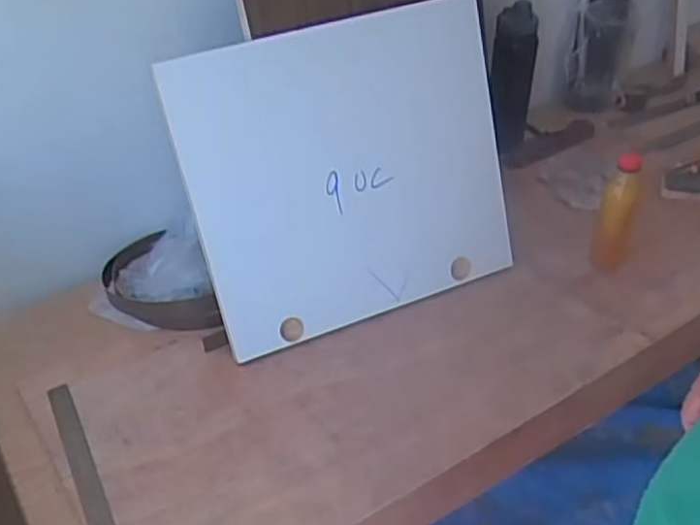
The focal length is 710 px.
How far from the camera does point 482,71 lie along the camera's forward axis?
1.03m

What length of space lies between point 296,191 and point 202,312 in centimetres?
22.8

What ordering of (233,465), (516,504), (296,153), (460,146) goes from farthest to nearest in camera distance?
1. (516,504)
2. (460,146)
3. (296,153)
4. (233,465)

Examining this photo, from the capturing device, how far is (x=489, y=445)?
34.58 inches

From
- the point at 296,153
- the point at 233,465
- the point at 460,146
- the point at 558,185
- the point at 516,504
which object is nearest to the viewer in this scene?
the point at 233,465

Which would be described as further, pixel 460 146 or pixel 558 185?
pixel 558 185

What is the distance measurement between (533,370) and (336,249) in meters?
0.32

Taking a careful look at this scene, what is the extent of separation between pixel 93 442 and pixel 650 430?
1277 millimetres

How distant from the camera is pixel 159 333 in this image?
1.04 m

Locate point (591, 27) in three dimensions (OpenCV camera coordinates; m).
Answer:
(0.454, -0.434, 1.437)

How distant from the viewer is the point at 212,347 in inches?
39.81

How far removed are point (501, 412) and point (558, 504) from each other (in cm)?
76.7

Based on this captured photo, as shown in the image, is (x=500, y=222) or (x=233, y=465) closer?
(x=233, y=465)

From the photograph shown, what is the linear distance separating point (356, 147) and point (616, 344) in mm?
446

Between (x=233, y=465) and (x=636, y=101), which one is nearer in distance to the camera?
(x=233, y=465)

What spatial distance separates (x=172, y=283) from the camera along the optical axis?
41.62 inches

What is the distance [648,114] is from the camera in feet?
5.09

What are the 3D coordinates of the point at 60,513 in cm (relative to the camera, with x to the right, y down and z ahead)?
(-34.1, 29.6, 79.5)

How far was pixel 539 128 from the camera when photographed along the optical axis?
144.6 centimetres

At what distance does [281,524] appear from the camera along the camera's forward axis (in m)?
0.77

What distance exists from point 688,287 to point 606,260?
0.409 ft

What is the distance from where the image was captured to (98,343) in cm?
103.8

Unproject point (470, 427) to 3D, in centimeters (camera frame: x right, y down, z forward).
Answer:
(15.3, 21.1, 89.1)
